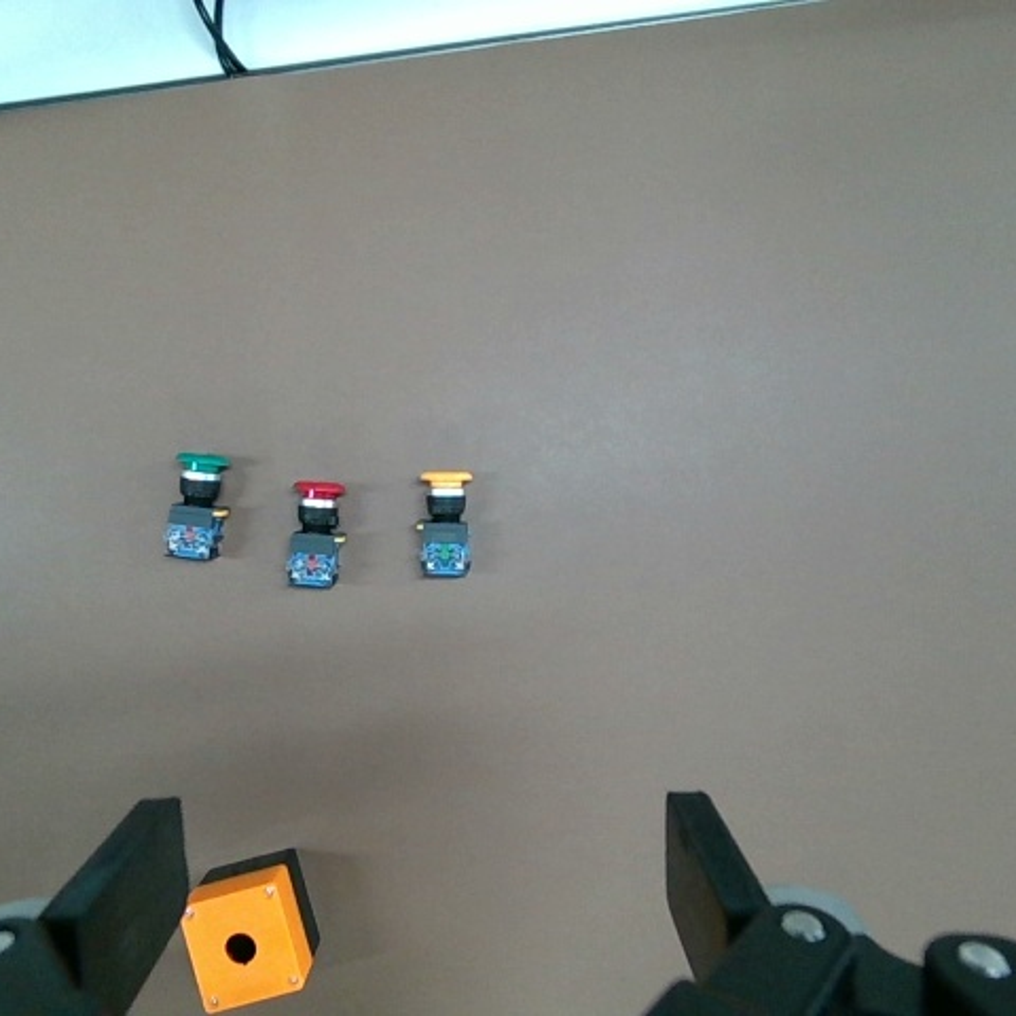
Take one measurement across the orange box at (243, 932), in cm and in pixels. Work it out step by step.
Real span ≈ 8.7 cm
Edge pixels: (189, 948), (311, 914)
Span in pixels = sqrt((311 - 189)^2 + (948 - 914)^2) = 127 px
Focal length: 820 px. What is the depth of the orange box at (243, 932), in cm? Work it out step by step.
Depth = focal length * real span / span in pixels = 820 * 8.7 / 127 = 56.2 cm
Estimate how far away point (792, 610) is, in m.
0.625
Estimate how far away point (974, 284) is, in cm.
62.4
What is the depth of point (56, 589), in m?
0.631
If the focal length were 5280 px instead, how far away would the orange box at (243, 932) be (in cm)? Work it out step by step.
Depth = focal length * real span / span in pixels = 5280 * 8.7 / 127 = 361.7 cm
